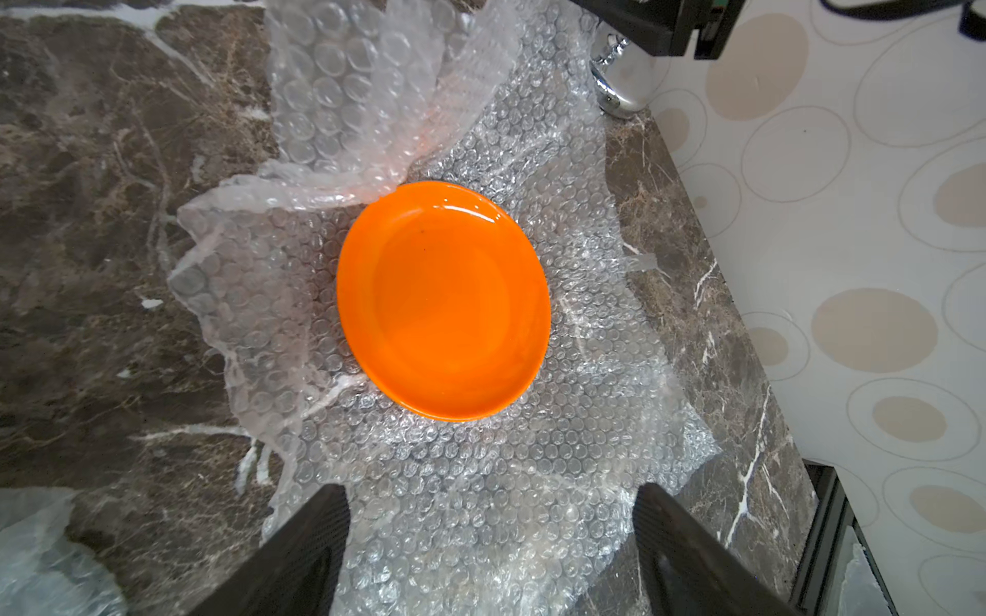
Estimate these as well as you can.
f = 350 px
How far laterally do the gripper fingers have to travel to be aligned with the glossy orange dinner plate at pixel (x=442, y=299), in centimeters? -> Left: 3.2 centimeters.
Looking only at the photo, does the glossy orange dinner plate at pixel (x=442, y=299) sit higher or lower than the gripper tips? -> Higher.
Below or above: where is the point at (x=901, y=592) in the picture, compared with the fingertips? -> Below.
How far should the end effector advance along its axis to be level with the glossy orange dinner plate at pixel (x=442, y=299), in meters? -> 0.155 meters.
